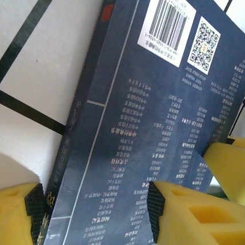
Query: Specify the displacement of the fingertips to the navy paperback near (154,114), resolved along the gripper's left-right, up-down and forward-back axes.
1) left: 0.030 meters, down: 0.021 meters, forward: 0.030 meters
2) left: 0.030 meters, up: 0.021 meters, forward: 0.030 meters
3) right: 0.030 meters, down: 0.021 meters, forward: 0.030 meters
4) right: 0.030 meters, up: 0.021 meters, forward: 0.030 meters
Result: 4
